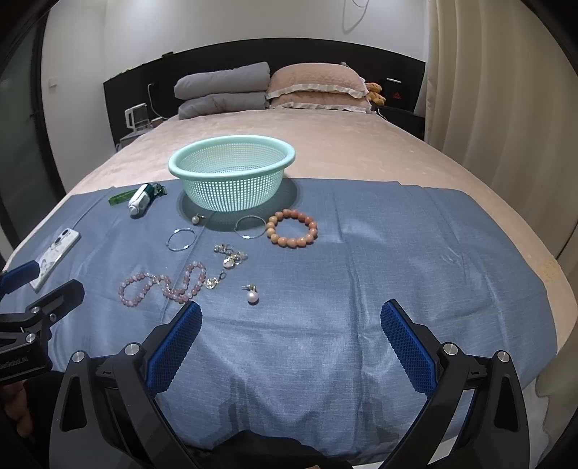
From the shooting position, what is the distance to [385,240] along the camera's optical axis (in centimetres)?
28.0

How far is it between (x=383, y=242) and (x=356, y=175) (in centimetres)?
20.0

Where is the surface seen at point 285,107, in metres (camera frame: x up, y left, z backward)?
(0.851, 0.020, -1.244)

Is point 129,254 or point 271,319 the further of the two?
point 129,254

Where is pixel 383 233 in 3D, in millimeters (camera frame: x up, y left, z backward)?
(8, -133, -290)

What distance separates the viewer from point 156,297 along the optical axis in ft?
0.69

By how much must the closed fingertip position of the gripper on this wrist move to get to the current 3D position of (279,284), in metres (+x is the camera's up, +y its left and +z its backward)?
(-0.011, 0.011, -0.103)

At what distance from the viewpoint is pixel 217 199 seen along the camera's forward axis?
291mm

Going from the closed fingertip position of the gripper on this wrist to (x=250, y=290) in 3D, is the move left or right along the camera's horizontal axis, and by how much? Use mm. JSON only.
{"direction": "left", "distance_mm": 40}

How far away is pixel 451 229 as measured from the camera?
29.1cm

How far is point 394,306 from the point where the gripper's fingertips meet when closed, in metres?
0.06

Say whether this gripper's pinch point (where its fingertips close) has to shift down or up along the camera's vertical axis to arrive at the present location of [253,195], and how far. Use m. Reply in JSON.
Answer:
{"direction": "up", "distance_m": 0.098}

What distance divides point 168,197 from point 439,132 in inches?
64.31

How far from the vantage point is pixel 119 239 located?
0.28m

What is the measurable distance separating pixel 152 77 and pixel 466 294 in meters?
2.28

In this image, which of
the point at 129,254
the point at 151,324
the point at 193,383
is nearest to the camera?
the point at 193,383

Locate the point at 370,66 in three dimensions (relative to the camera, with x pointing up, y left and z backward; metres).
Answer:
(1.392, -0.659, -1.283)

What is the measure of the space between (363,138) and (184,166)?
0.58 meters

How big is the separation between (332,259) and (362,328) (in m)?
0.09

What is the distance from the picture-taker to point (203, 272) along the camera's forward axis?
9.43 inches

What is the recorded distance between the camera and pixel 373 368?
16.1cm

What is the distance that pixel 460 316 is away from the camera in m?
0.18

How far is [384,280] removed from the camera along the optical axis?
233mm

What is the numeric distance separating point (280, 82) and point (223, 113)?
41.9 cm

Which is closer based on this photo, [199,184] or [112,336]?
[112,336]

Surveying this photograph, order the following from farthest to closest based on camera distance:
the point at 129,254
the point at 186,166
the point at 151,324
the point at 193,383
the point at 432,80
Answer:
1. the point at 432,80
2. the point at 186,166
3. the point at 129,254
4. the point at 151,324
5. the point at 193,383
